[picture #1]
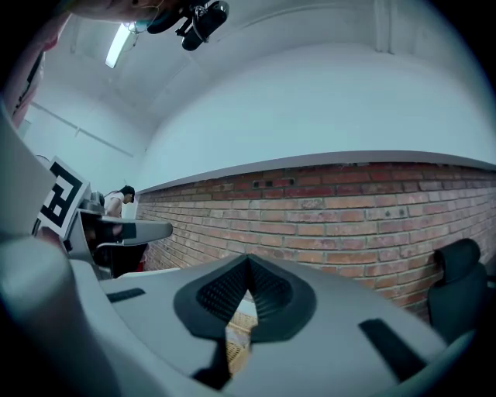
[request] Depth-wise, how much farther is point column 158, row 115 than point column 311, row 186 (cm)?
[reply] 134.8 cm
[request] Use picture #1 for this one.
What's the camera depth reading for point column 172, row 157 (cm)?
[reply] 95.9 cm
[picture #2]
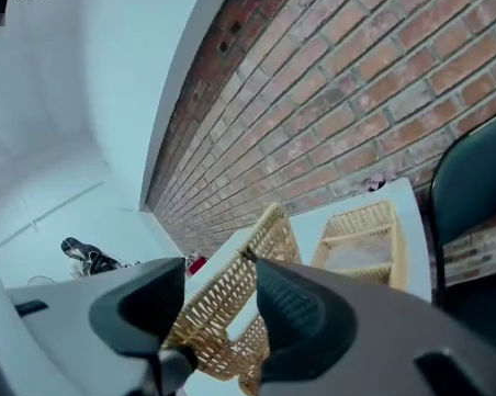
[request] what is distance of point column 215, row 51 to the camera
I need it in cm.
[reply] 41.2 cm
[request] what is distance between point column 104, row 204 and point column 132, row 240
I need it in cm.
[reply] 66.0 cm
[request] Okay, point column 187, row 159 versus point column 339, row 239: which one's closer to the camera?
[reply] Point column 339, row 239
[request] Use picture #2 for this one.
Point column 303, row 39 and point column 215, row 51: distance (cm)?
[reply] 29.0 cm
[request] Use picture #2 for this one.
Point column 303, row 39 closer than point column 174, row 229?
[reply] Yes
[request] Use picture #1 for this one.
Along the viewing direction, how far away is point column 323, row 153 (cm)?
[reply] 38.6 cm
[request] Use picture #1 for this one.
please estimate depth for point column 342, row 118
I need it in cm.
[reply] 37.0 cm
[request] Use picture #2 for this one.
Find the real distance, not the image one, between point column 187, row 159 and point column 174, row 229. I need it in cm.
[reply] 113.8 cm
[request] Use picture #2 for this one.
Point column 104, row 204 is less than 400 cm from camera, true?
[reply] Yes
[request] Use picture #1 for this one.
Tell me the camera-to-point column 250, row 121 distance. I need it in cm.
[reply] 60.6 cm
